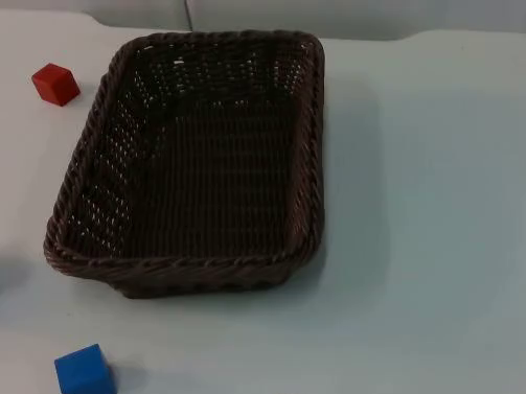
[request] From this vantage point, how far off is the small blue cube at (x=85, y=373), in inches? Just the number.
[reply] 16.5
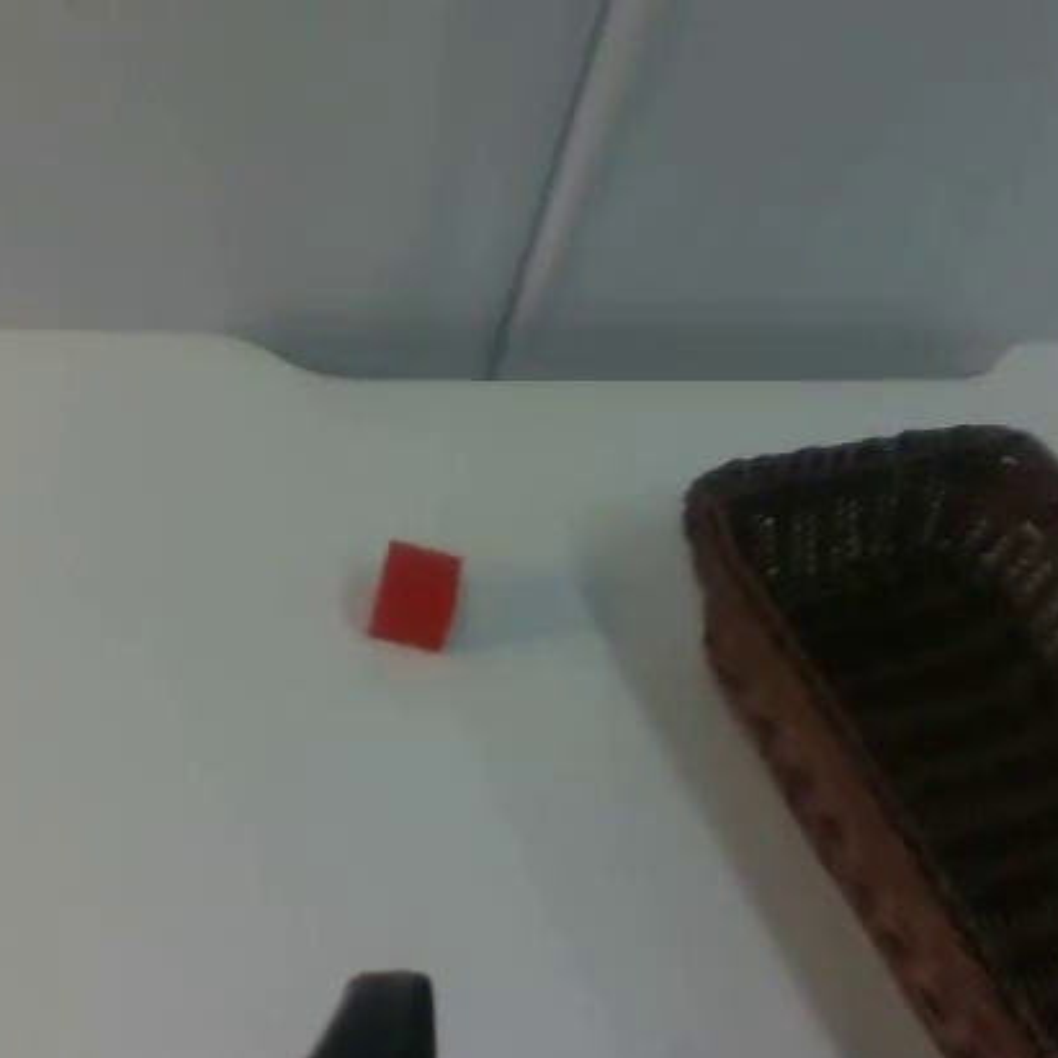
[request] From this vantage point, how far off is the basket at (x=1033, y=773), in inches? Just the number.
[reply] 24.8
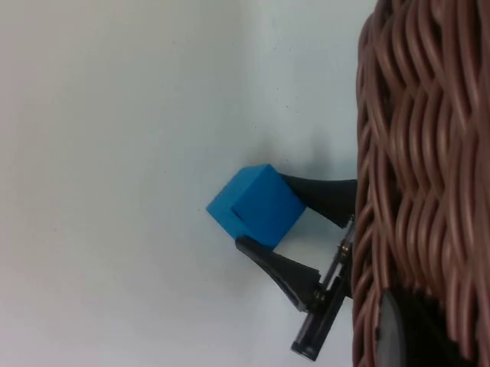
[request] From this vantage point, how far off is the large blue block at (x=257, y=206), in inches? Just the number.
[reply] 14.0
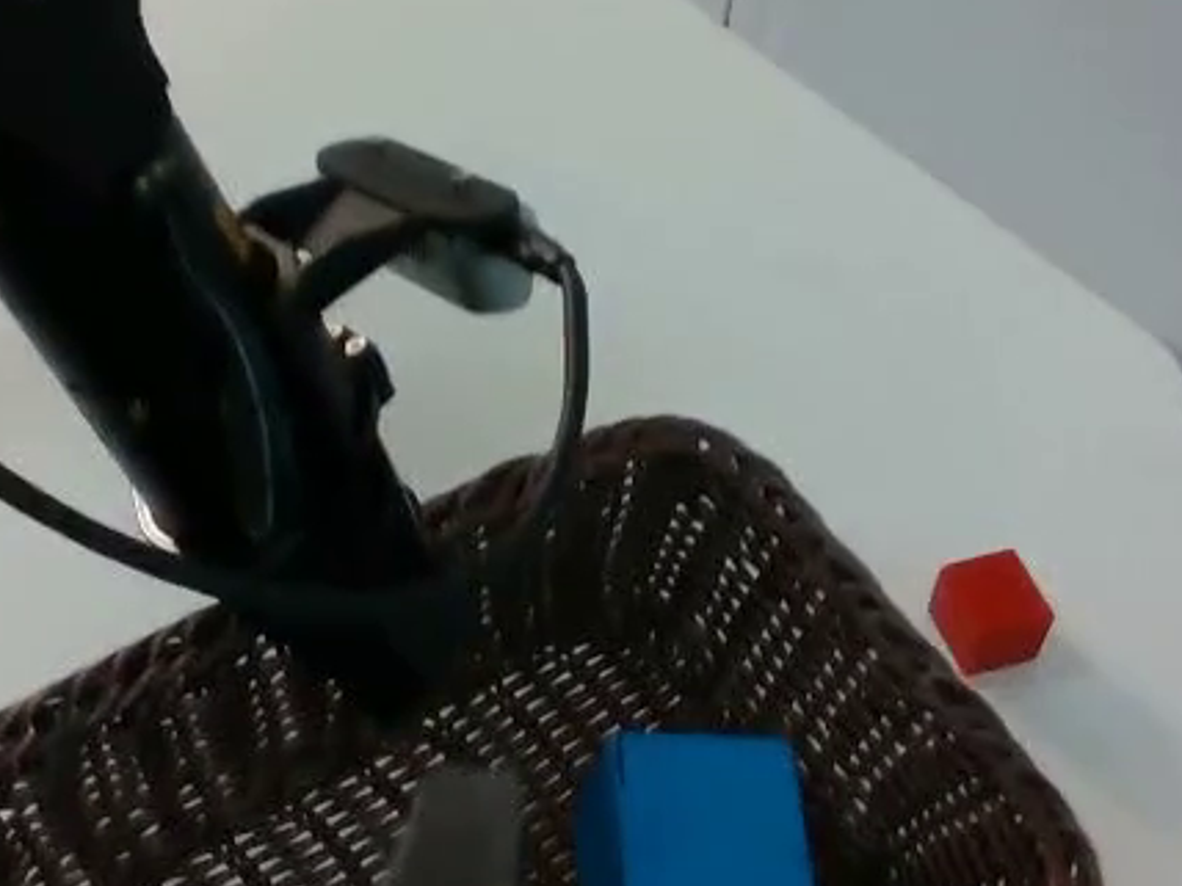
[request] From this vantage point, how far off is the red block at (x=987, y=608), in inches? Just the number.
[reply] 22.6
